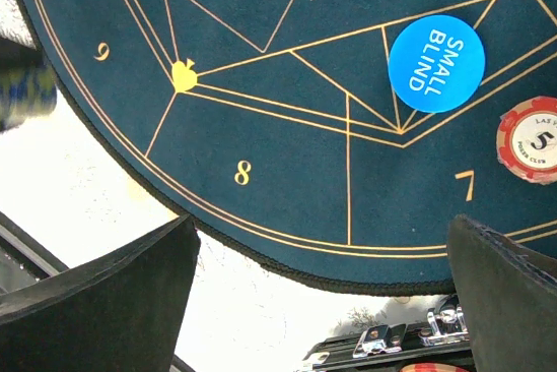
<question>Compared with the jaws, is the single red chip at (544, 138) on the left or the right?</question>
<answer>Right.</answer>
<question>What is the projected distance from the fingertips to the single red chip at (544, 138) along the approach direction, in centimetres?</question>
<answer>6cm.</answer>
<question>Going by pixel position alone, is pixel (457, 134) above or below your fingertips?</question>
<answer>Above.</answer>
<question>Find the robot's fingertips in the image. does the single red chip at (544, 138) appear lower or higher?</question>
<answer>Higher.</answer>
